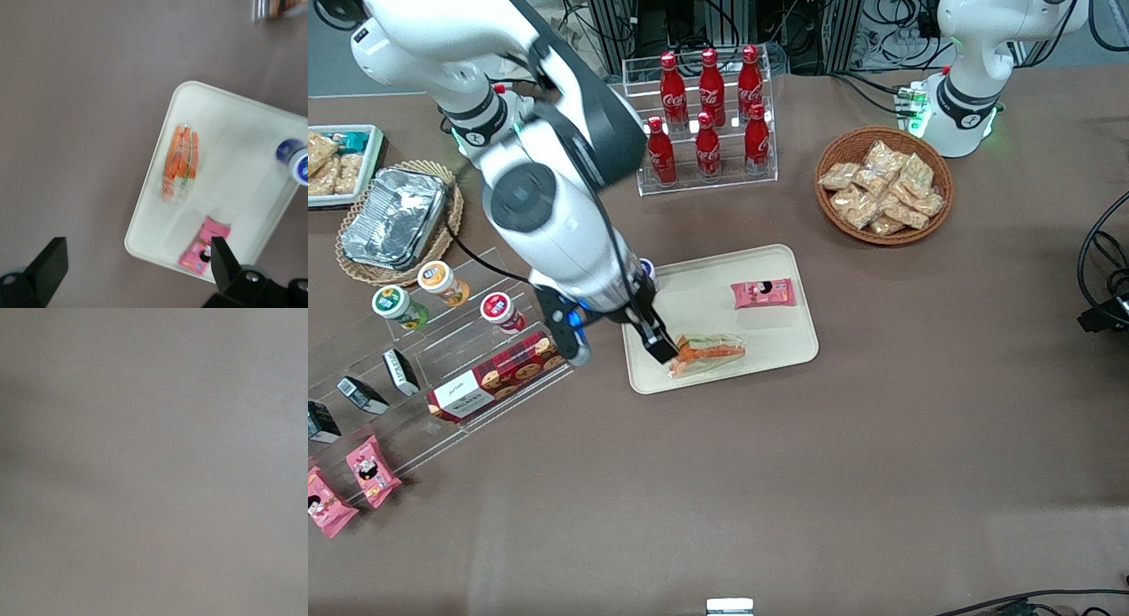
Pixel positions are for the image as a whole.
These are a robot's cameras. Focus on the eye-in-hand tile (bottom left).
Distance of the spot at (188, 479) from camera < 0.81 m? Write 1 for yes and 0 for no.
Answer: 1
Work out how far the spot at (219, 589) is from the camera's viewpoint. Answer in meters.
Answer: 0.54 m
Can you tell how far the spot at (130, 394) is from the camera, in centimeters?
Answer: 51 cm
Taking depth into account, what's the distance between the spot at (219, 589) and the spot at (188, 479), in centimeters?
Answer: 15 cm
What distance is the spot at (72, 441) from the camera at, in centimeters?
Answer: 52 cm
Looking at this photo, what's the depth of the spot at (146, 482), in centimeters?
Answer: 52 cm
